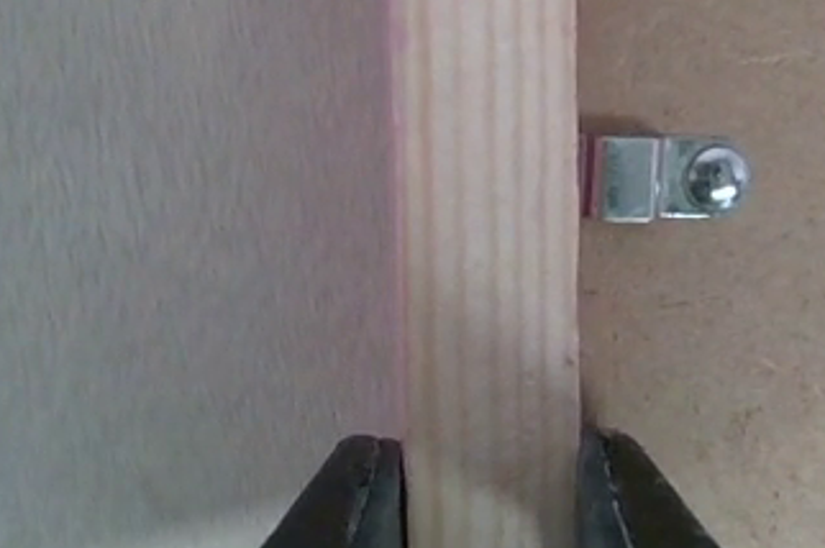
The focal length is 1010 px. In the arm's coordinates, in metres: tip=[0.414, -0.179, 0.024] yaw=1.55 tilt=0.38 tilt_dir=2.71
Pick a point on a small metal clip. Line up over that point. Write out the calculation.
Small metal clip: pixel (636, 175)
Going straight down, the gripper lands at: (491, 493)
Offset right in the image: about 0.013 m
Offset up in the image: about 0.030 m
Image right, in the arm's axes = (cos(yaw), sin(yaw)) = (cos(1.55), sin(1.55)) = (0.021, 1.000)
Image up, in the arm's axes = (-sin(yaw), cos(yaw)) = (-1.000, 0.021)
Move = offset right * image right + offset up * image up = 0.013 * (0.021, 1.000) + 0.030 * (-1.000, 0.021) = (-0.030, 0.014) m
Goal = tip + move = (0.414, -0.179) + (-0.030, 0.014) = (0.384, -0.165) m
Distance to move = sqrt((-0.030)^2 + 0.014^2) = 0.033 m
Lined up to begin with (within 0.02 m)? 0.033 >= 0.02, so no
